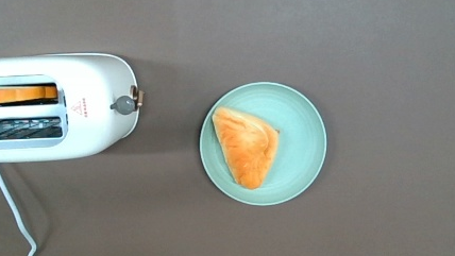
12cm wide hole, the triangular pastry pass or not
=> yep
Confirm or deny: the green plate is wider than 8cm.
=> yep
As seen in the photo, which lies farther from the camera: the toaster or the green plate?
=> the green plate
